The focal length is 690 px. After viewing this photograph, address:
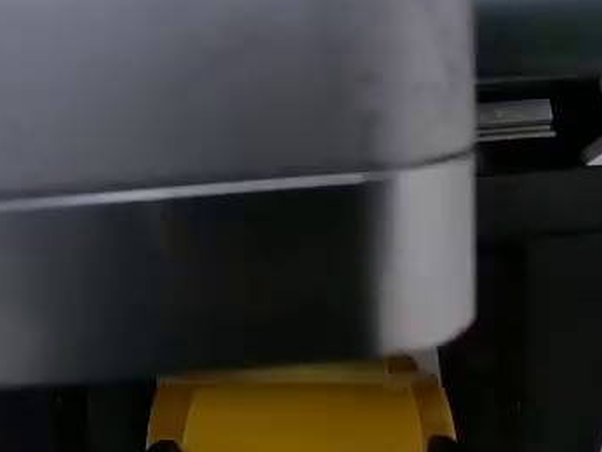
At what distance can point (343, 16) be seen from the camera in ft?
0.123

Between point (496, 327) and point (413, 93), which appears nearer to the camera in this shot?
point (413, 93)

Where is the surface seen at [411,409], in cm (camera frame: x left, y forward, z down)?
(-1.5, 9.2, 2.5)

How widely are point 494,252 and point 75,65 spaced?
0.074 m

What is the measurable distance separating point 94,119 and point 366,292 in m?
0.019

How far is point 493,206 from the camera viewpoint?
8.9 cm

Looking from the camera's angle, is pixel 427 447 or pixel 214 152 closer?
pixel 214 152

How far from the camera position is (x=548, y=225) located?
0.090m

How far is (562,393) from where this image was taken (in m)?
0.094

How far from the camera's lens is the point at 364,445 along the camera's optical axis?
0.088m

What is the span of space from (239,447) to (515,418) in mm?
40

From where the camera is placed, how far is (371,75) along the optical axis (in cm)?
3.8

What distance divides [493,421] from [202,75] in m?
0.085

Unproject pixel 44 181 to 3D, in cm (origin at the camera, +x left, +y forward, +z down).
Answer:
(1.4, 3.8, -0.3)

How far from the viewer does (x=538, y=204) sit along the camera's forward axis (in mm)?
89

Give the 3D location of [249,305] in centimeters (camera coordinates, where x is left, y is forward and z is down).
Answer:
(0.3, 4.2, 0.5)

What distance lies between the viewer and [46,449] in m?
0.092

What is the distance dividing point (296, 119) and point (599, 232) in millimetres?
66

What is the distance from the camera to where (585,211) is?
8.9cm
